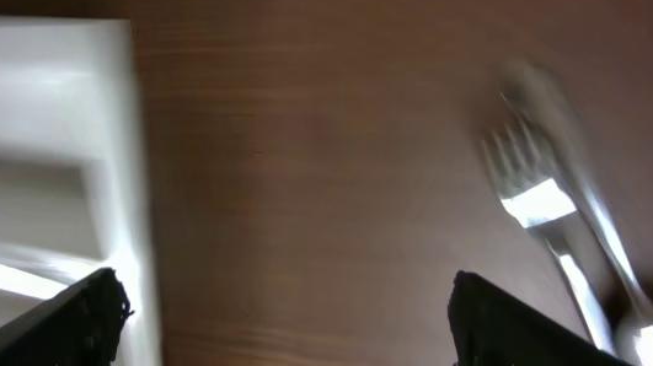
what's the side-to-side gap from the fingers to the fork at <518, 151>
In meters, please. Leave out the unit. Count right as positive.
0.108

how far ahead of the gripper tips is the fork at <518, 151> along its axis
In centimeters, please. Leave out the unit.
9.5

